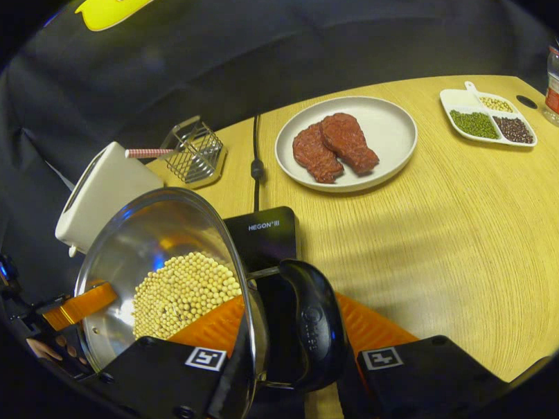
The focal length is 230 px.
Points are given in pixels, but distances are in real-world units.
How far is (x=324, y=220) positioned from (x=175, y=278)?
0.184 meters

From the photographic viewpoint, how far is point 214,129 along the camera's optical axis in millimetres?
501

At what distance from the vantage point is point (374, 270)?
20.0 cm

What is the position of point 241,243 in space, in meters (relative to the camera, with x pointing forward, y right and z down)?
(0.207, -0.036, 0.037)

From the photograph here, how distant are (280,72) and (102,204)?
43.6cm

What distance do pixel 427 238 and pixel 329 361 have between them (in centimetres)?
18.2

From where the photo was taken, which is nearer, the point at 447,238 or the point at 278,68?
the point at 447,238

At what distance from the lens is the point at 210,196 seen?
35.6 centimetres

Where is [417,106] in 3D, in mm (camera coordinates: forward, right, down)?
(292, 238, -203)

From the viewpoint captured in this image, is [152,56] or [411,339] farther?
[152,56]

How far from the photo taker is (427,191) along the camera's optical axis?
0.214 metres

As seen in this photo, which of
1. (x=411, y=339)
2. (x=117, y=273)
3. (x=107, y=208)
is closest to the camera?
(x=411, y=339)

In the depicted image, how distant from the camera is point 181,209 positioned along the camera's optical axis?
0.632 ft

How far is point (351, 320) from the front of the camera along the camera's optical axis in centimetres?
9.7

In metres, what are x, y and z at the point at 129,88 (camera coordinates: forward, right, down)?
(0.369, -0.374, -0.327)

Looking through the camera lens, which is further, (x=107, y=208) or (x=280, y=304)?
(x=107, y=208)

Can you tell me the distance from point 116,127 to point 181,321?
61.0 cm

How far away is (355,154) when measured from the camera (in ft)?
0.838

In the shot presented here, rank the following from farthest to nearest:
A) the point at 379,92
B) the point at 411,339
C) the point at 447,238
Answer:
the point at 379,92
the point at 447,238
the point at 411,339

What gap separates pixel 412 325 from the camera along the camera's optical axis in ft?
0.497

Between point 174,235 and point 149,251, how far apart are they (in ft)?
0.156

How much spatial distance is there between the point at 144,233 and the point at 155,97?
40.7 cm

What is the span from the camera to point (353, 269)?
0.690ft
